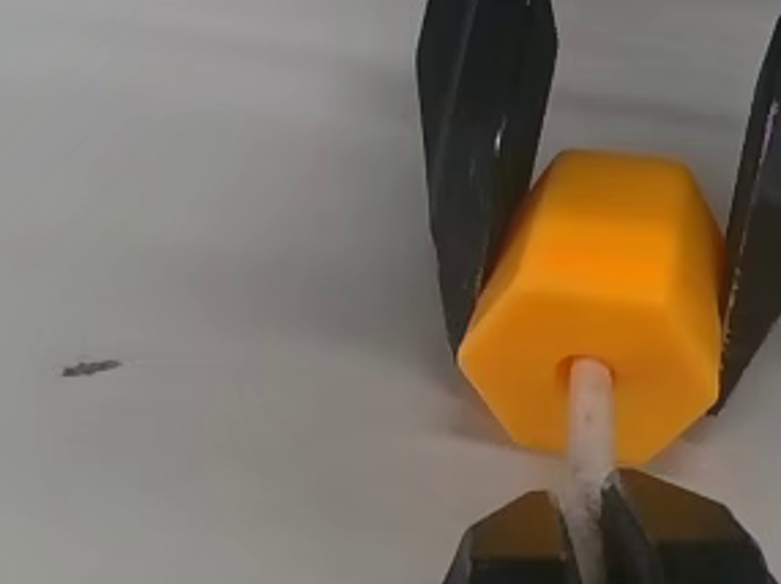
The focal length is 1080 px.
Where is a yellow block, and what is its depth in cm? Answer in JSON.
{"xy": [599, 298], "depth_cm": 12.3}
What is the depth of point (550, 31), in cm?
14.7
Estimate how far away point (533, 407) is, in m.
0.136
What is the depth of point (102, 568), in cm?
12.8
